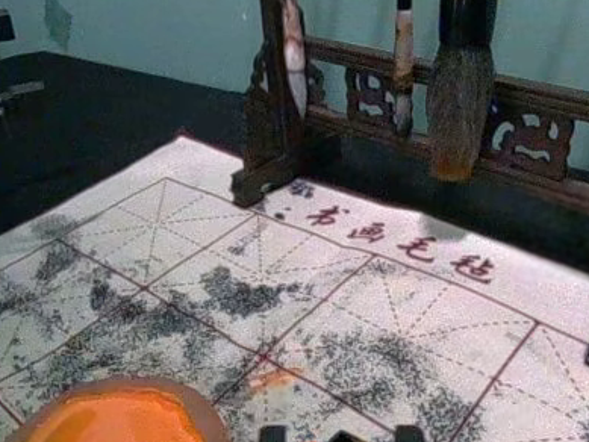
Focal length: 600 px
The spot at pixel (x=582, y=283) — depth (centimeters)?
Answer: 31.4 centimeters
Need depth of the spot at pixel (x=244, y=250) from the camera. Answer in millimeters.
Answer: 379 millimeters
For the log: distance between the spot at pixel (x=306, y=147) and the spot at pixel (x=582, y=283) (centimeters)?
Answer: 21.2 centimeters
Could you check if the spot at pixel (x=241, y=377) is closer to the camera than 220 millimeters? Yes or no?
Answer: No
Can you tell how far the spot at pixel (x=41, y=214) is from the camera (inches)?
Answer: 17.6 inches
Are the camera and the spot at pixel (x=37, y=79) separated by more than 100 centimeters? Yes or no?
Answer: No
